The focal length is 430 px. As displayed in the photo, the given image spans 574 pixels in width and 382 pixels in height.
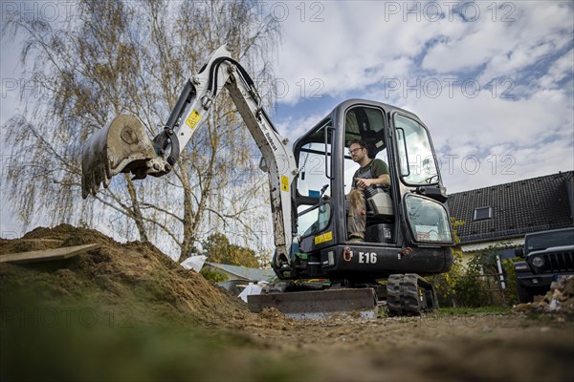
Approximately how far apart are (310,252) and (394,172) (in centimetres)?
148

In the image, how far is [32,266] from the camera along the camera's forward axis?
286 centimetres

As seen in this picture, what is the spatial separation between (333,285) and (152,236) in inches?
212

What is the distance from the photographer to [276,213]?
5898 mm

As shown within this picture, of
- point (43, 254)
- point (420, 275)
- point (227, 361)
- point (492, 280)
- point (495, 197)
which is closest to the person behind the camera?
point (227, 361)

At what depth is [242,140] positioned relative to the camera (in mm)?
10508

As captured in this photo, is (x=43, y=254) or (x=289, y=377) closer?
(x=289, y=377)

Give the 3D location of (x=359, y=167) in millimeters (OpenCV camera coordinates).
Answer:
(942, -306, 5664)

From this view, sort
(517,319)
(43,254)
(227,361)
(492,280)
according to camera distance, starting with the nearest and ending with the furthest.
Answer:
(227,361) < (517,319) < (43,254) < (492,280)

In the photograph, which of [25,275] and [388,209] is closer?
[25,275]

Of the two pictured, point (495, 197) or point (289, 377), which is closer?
point (289, 377)

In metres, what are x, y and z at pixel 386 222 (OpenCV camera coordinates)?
(1.22, 0.40, 5.36)

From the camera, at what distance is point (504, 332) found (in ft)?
5.32

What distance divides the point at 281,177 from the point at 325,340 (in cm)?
394

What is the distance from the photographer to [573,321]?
6.82 ft

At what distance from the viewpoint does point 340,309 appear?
462 cm

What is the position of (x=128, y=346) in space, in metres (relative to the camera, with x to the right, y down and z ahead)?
(-0.33, 0.32, 0.89)

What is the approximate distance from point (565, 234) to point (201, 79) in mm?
7311

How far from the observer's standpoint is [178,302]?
10.5 feet

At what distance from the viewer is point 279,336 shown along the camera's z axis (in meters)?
2.49

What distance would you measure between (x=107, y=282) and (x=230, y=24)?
31.4 ft

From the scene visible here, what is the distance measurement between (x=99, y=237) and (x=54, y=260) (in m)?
1.14

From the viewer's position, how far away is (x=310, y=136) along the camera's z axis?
655 centimetres
